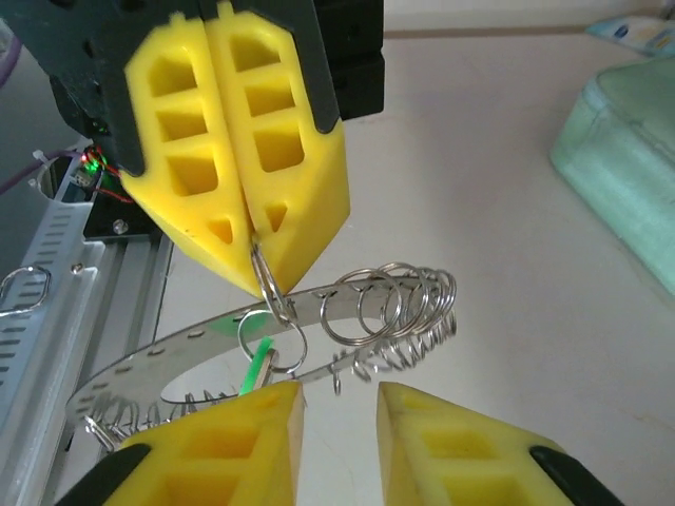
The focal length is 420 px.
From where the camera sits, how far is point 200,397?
0.963 ft

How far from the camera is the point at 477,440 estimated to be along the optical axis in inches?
2.79

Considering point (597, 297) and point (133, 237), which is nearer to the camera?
point (597, 297)

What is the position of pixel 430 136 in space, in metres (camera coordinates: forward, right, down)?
(0.473, 0.109, -0.133)

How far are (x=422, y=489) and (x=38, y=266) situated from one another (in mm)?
410

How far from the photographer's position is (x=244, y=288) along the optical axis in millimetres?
91

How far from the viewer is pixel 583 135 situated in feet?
1.278

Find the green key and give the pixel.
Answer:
(255,371)

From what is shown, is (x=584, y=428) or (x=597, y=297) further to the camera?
(x=597, y=297)

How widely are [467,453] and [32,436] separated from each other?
0.319 meters

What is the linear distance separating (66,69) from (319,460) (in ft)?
0.827

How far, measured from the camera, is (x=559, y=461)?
61 millimetres

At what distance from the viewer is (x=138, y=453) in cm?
6.2

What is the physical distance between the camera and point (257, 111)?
0.319ft

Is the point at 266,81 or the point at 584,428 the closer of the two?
the point at 266,81

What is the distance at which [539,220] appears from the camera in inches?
15.61

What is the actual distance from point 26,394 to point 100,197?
0.187 meters

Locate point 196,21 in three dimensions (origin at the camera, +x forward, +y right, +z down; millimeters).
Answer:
(97, -33, -55)
